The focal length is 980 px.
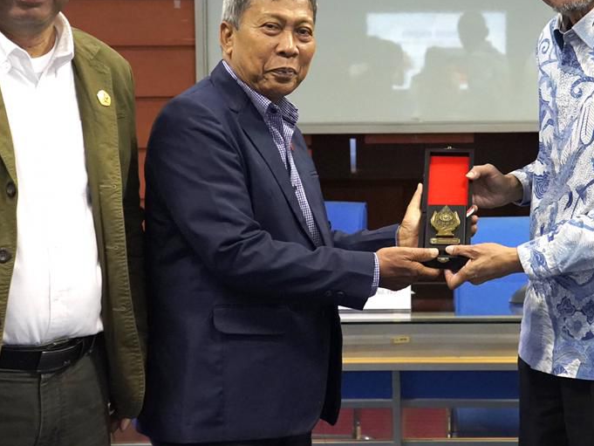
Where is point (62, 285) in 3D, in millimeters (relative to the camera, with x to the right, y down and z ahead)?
(-404, 108, 1805)

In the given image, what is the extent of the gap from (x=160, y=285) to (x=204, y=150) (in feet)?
0.94

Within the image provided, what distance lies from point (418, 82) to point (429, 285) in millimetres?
2859

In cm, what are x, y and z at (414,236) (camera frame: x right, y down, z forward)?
(27, 3, 220)

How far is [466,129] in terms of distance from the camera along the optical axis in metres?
5.62

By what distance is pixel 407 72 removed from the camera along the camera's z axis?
5.64 meters

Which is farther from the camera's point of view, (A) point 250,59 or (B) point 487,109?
(B) point 487,109

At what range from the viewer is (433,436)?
2.69m

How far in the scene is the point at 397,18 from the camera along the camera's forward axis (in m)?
5.60

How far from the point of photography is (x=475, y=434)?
2682mm

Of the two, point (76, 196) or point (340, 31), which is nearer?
point (76, 196)

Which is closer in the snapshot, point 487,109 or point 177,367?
point 177,367

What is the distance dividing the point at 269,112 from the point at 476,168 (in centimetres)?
49

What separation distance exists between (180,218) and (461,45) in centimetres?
401

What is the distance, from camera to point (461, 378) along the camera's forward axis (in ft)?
8.66

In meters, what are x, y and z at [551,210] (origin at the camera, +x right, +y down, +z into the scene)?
(0.49, -0.02, 1.85)

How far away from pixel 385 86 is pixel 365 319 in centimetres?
323

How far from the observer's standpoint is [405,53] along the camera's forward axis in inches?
222

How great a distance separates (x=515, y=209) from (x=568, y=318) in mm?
4309

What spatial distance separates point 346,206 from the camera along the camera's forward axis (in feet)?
13.9

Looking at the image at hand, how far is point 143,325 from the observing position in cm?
196
